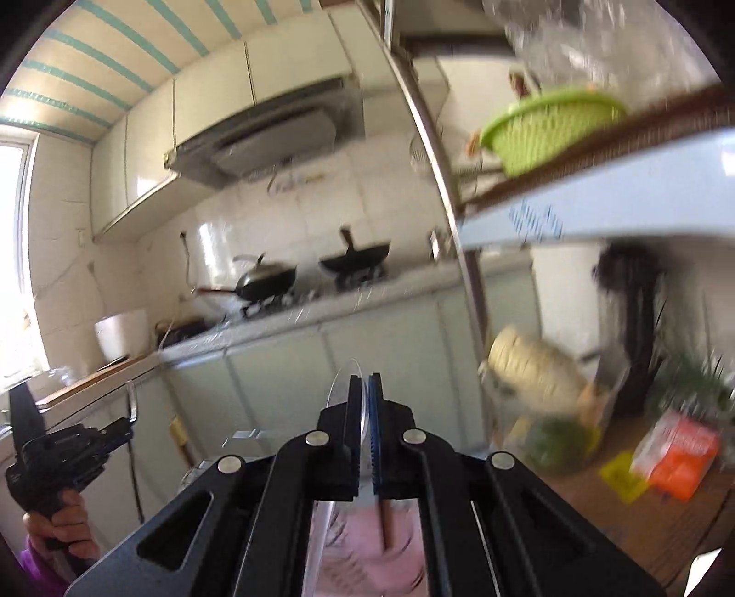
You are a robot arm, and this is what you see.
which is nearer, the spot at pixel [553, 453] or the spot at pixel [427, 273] The spot at pixel [553, 453]
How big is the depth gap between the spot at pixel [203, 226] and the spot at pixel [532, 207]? Approximately 1243 millimeters
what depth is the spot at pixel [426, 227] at Approximately 1400 millimeters
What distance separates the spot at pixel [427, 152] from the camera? Approximately 403 millimeters
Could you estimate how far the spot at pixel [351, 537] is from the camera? Approximately 196 millimeters
